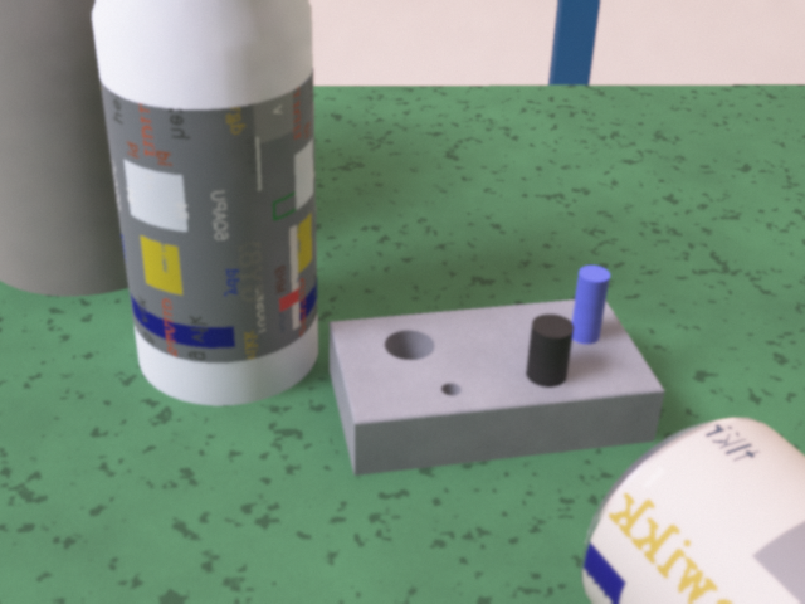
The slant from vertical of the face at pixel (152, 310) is 0 deg.
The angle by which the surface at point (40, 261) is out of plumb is 2 deg.
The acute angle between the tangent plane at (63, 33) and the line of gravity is 1 deg.
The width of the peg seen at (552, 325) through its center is 0.011 metres.
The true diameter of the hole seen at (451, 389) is 0.005 metres.
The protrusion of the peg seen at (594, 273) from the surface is 0.021 metres.
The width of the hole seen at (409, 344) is 0.014 metres.
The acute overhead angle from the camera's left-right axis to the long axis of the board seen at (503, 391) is 11 deg.
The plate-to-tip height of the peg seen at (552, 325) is 0.016 metres.
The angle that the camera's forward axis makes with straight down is 56 deg.
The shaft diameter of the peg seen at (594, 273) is 0.008 metres.
